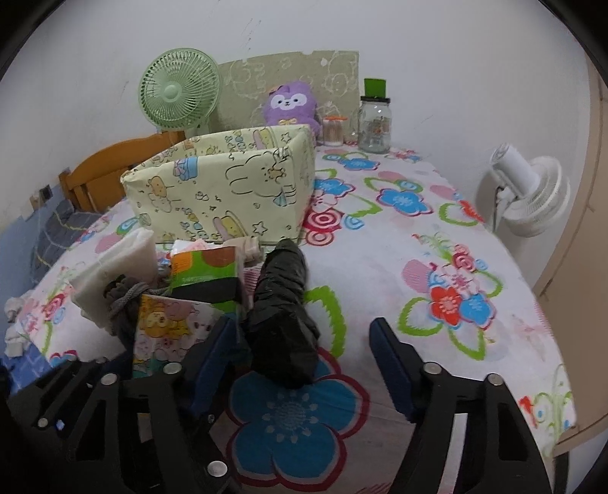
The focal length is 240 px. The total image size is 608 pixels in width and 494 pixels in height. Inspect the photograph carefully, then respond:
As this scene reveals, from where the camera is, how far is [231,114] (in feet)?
2.027

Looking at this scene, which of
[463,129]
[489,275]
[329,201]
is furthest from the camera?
[463,129]

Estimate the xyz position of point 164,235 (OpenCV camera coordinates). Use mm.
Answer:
(-164, -16, 241)

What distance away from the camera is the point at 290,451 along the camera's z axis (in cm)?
8.9

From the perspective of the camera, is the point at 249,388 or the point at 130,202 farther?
the point at 130,202

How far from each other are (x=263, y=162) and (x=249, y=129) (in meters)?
0.164

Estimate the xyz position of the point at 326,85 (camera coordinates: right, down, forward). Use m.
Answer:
(0.064, -0.454, 0.546)

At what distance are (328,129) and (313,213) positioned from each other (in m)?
0.380

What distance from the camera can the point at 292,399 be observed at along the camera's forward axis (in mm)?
115

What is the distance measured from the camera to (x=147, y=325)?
10.5 centimetres

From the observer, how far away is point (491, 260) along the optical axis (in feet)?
0.648

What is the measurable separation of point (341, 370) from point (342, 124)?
56.2 centimetres

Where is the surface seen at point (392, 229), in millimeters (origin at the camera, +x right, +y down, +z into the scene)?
(97, -20, 247)

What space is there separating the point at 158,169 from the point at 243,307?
15.6 centimetres

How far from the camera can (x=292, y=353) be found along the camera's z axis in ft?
0.333

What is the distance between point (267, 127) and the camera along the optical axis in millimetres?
296

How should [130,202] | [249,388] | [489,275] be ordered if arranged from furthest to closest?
[130,202]
[489,275]
[249,388]

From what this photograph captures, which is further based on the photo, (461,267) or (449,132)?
(449,132)

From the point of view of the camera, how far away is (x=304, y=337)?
10.6cm

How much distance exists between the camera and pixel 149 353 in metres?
0.097

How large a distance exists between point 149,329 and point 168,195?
0.148 meters

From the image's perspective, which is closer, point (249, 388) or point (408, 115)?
point (249, 388)

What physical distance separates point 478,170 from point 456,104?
239 millimetres
